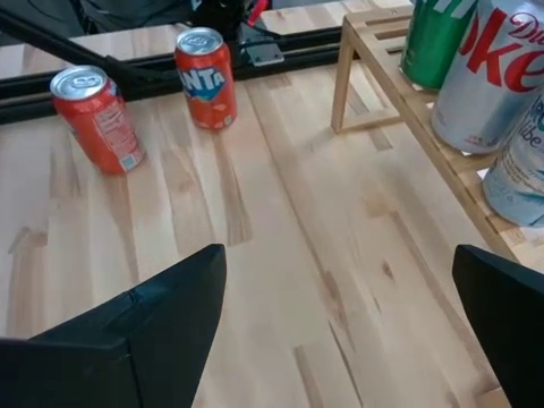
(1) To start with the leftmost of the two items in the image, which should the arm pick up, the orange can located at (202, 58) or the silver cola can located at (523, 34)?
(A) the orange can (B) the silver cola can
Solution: (A)
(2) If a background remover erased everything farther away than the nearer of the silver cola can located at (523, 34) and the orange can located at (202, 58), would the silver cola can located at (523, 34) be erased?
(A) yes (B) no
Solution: (B)
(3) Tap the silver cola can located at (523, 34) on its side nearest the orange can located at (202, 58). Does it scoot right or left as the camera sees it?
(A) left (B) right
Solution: (B)
